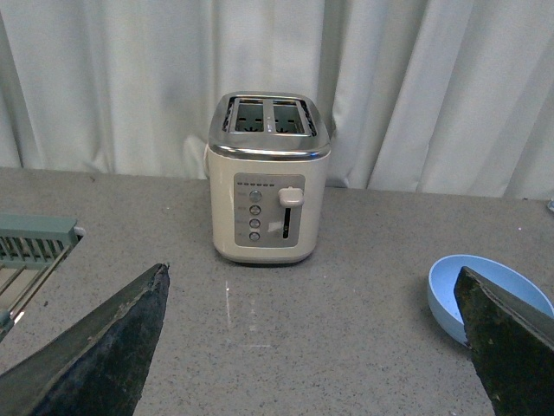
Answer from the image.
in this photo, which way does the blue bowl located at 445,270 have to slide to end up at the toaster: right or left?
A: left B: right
A: left
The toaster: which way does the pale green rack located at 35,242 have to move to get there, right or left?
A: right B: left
A: right
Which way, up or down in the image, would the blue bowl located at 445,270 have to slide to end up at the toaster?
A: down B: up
B: up
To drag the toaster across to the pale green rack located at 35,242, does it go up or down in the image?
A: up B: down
B: down
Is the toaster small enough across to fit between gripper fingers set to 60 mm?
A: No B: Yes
A: No
